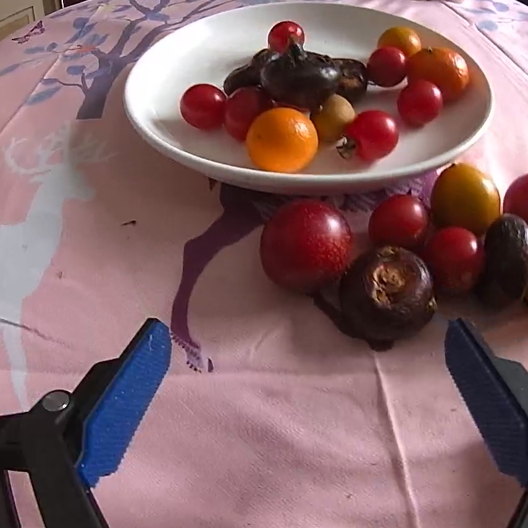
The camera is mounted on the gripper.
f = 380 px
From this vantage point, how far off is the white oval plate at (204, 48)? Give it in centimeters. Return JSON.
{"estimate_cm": 29}
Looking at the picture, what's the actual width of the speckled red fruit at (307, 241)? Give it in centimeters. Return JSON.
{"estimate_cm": 4}
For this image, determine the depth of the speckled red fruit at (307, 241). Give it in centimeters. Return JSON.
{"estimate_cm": 15}
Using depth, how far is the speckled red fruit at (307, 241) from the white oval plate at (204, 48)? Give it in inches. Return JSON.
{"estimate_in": 9}
